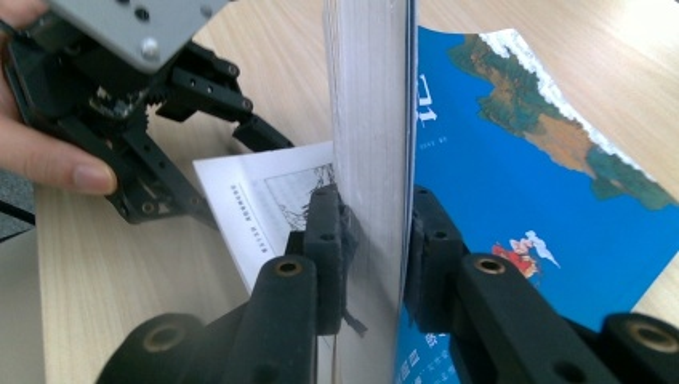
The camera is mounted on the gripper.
- Which is closer to the camera if you compare the spot at pixel (205, 71) and the spot at pixel (606, 104)?
- the spot at pixel (205, 71)
- Which is closer to the camera if you compare the spot at pixel (638, 37) and the spot at pixel (204, 172)?
- the spot at pixel (204, 172)
- Which is closer to the camera if you compare the spot at pixel (311, 122) and the spot at pixel (516, 288)?
- the spot at pixel (516, 288)
- I need to know if the spot at pixel (313, 277) is closer than 3.7in to the camera.
- yep
- Distance of the spot at pixel (516, 288) relative to the spot at pixel (606, 104)? Report lengths in inches.
- roughly 12.1in
- What's the spatial distance between the spot at pixel (204, 172) and the spot at pixel (638, 37)? Report lengths in inches.
- roughly 16.0in
- I want to know how far the spot at pixel (313, 277) is from the spot at pixel (205, 71). Report lengths in inches.
- roughly 7.0in
